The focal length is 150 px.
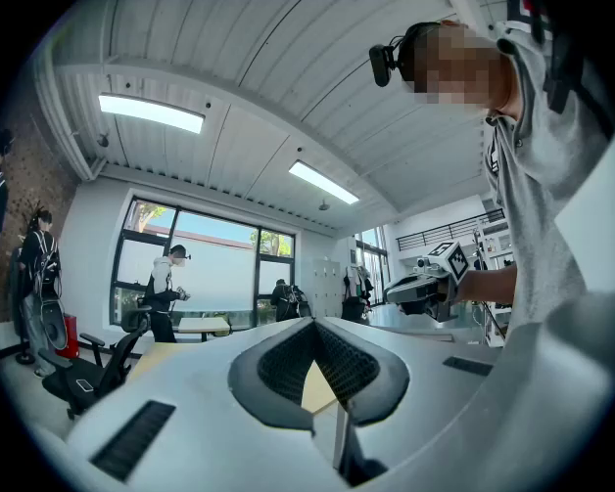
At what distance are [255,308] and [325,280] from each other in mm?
1599

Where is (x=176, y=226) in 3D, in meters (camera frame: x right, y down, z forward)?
(-2.430, -0.359, 2.227)

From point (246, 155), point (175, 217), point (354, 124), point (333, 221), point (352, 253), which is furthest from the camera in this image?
point (352, 253)

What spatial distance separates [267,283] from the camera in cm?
313.9

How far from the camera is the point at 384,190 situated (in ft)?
7.93

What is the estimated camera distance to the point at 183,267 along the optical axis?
2202mm

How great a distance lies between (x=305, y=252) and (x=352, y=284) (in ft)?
5.21

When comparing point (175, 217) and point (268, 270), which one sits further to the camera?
point (268, 270)

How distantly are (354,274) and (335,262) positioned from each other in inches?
37.44

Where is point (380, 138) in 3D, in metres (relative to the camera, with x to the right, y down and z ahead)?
(0.880, -1.312, 1.444)

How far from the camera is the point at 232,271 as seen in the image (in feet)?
9.05

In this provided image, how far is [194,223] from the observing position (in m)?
2.46

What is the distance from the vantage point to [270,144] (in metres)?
1.58

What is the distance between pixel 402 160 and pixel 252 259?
325.6cm

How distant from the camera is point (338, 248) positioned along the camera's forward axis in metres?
4.35

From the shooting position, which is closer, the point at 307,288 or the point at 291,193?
the point at 291,193

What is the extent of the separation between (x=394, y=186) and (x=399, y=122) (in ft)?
4.08

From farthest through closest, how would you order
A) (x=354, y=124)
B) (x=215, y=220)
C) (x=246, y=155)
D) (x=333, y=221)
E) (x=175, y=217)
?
(x=333, y=221)
(x=215, y=220)
(x=175, y=217)
(x=246, y=155)
(x=354, y=124)

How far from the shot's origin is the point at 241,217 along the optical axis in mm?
2819

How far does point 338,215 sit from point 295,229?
3.556 feet

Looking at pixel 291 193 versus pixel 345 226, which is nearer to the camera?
pixel 291 193

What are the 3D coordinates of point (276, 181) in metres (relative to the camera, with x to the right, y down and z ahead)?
(-0.506, -1.055, 2.272)

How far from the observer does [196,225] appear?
247.5 centimetres
